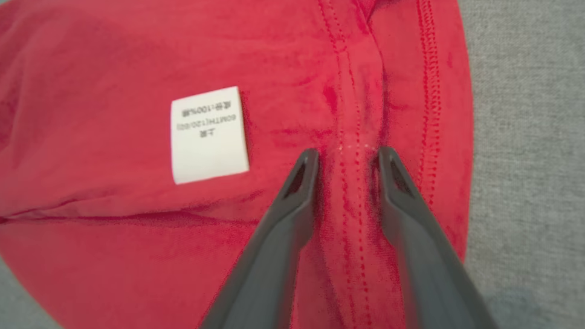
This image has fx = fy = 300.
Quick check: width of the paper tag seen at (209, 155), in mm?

27 millimetres

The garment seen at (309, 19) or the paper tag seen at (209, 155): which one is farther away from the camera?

the garment

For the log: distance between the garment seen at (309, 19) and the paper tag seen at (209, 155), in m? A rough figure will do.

0.07 metres

